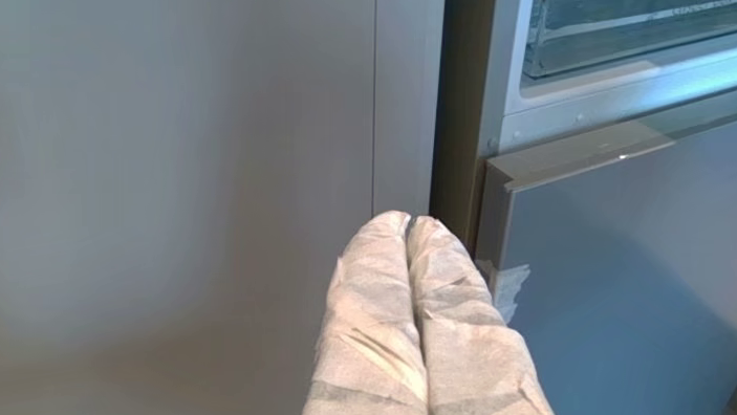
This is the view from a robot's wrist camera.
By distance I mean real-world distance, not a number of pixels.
Euclidean distance the spot at x=405, y=2 to the spot at x=300, y=340 ... 36.7 cm.
range to the spot at x=300, y=340 ... 74.9 cm.
the spot at x=222, y=167 camera range ... 58.9 cm.
the spot at x=405, y=2 observed depth ... 58.9 cm.
